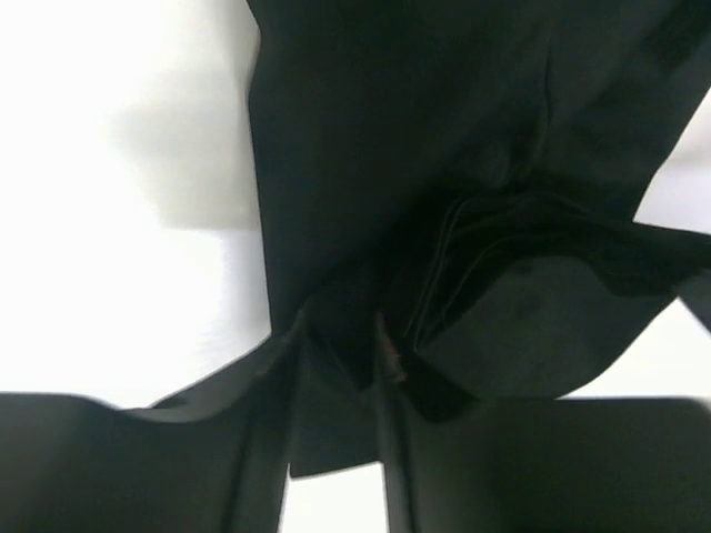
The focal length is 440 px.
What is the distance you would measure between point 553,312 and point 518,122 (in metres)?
0.11

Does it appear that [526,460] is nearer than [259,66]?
Yes

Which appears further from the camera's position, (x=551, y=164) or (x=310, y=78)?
(x=551, y=164)

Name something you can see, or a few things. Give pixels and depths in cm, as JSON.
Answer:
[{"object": "white table", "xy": [90, 312], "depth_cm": 15.8}]

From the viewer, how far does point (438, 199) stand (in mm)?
174

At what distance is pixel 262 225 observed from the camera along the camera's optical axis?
159 millimetres

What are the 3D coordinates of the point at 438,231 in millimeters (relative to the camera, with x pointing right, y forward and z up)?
(34, 177, 16)

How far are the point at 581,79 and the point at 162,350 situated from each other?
0.21 metres

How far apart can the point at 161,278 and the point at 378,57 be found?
0.11 meters

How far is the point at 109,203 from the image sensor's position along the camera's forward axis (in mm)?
140

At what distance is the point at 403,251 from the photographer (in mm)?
176

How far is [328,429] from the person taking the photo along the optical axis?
21.2 cm

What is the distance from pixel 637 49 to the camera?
18.5cm

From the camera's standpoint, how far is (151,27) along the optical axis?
0.394 feet

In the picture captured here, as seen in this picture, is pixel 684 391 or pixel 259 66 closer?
pixel 259 66

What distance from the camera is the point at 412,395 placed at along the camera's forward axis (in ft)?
0.26

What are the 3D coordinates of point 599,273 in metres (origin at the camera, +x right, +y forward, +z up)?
(0.126, 0.224, -0.002)

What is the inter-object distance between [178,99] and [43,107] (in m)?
0.04
